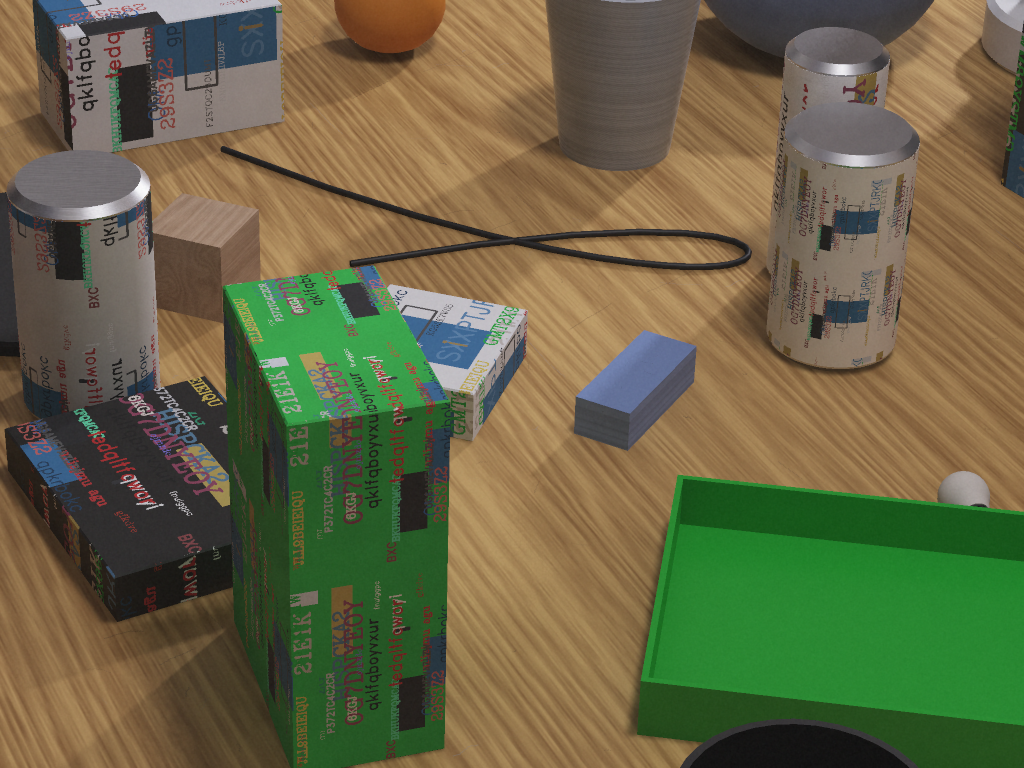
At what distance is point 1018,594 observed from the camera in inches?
46.60

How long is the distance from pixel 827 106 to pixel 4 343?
1.398ft

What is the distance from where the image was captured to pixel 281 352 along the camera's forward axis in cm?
102.4

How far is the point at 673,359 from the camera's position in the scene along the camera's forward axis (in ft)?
4.298

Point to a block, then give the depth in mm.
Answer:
[634,390], 1285 mm

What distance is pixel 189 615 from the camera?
1.159m

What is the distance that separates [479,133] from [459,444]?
33.0 cm

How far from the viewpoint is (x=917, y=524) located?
1203 millimetres

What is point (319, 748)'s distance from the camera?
1.067 metres

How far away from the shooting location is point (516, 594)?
1179 mm

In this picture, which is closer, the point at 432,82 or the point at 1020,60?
the point at 1020,60

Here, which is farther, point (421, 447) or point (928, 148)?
point (928, 148)

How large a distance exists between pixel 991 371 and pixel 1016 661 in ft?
0.797

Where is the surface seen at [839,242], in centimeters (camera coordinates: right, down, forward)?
(16.0, -6.9, 130.1)

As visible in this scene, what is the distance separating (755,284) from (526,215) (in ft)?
0.460

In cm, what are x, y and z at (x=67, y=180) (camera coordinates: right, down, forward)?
(-20.6, -9.4, 123.7)

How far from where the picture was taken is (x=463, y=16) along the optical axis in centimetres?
169.8

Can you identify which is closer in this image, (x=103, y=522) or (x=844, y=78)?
(x=103, y=522)
